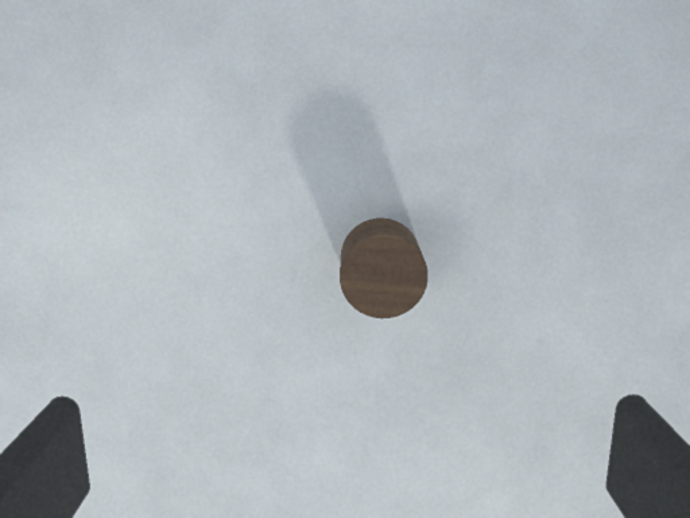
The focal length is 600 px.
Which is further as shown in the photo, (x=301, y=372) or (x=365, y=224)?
(x=301, y=372)

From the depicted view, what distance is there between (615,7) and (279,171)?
0.565ft

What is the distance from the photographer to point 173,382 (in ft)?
1.08

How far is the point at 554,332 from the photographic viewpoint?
31.9 cm

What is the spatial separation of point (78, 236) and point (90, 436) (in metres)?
0.12

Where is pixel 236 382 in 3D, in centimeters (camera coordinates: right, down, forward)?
(-6.0, 6.8, 33.0)

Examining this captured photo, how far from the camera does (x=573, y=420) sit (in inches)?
13.18

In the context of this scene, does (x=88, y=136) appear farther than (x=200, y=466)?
No

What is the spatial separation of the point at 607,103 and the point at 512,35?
5.6 cm

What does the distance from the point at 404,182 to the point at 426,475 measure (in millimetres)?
170

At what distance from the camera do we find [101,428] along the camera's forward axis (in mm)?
338

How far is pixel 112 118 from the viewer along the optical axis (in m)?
0.29

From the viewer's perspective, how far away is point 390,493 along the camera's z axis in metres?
0.35

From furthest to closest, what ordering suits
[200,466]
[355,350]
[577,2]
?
[200,466], [355,350], [577,2]

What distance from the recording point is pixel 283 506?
1.157ft

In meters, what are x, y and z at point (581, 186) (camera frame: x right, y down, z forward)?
(0.117, -0.036, 0.297)

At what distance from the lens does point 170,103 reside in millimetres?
287

